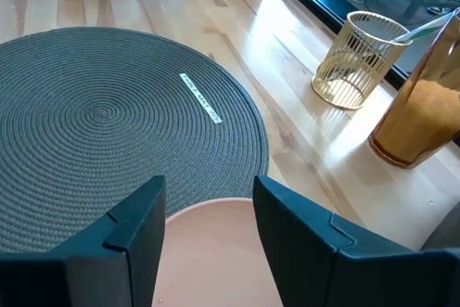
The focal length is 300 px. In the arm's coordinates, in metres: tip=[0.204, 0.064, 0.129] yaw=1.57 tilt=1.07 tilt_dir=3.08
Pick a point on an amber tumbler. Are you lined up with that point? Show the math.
Amber tumbler: pixel (438, 105)
Going straight down, the gripper lands at: (181, 297)
Error right in the picture ~ 0.240 m
Error up in the picture ~ 0.158 m
Picture right, in the arm's axes = (cos(yaw), sin(yaw)) = (cos(1.57), sin(1.57)) = (0.001, 1.000)
Picture up, in the arm's axes = (-sin(yaw), cos(yaw)) = (-1.000, 0.001)
Move = error right * picture right + error up * picture up = 0.240 * (0.001, 1.000) + 0.158 * (-1.000, 0.001) = (-0.158, 0.240) m
New position = tip + move = (0.204, 0.064) + (-0.158, 0.240) = (0.046, 0.304) m
Distance to move = sqrt((-0.158)**2 + 0.240**2) = 0.287 m
Lined up (within 0.02 m)? 0.287 >= 0.02, so no
